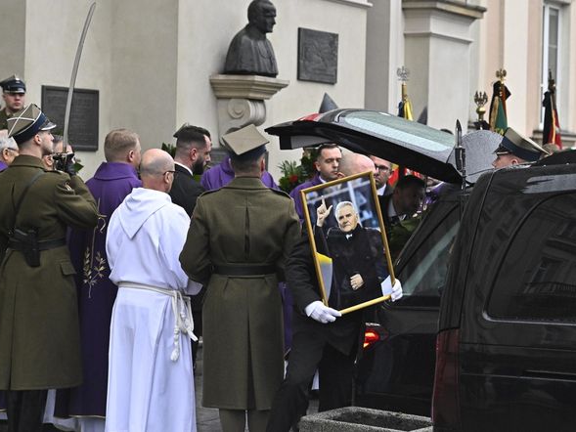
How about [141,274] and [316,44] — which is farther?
[316,44]

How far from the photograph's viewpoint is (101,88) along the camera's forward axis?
46.5 feet

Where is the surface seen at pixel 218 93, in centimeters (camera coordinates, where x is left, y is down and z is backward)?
(73, -129, -1446)

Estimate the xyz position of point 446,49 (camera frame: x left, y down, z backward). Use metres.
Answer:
(-2.23, -2.34, -19.44)

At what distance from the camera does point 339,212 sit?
7.20 meters

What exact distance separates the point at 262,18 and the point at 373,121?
24.5ft

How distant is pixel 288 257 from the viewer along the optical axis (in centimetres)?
737

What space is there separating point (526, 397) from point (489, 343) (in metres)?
0.22

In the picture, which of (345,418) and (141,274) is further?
(141,274)

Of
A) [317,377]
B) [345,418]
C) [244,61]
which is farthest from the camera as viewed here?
[244,61]

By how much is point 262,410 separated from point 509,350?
122 inches

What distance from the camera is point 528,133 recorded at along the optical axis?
74.4 ft

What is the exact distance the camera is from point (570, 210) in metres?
4.62

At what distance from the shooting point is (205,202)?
7509 millimetres

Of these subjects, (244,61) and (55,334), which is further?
(244,61)

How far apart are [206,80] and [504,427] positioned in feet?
33.0

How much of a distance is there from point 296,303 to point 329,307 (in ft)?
0.61

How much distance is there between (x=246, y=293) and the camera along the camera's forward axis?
750 centimetres

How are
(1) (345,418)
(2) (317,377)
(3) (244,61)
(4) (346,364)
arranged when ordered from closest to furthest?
(1) (345,418) < (4) (346,364) < (2) (317,377) < (3) (244,61)

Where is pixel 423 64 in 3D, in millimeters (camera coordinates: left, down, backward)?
(-1879, -2088, -19108)

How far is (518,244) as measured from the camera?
15.3 ft

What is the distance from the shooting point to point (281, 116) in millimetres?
15875

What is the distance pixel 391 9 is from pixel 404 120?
38.8 feet
